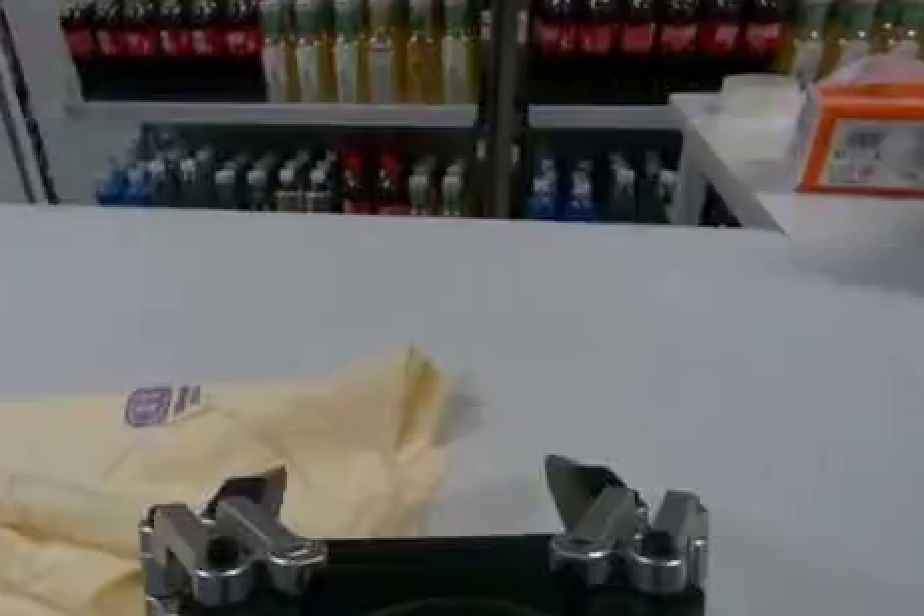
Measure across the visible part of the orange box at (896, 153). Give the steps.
Actual size ≈ 10.5 cm
Edges: (896, 83), (896, 193)
Apparent size = 193 - 83 = 110 px
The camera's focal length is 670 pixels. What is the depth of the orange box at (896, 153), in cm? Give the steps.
Depth = focal length * actual size / apparent size = 670 * 10.5 / 110 = 64.0 cm
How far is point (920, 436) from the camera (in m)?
0.351
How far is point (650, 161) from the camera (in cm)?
138.6
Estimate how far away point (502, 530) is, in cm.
30.4
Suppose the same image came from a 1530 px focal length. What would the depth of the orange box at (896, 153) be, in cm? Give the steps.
Depth = focal length * actual size / apparent size = 1530 * 10.5 / 110 = 146.0 cm
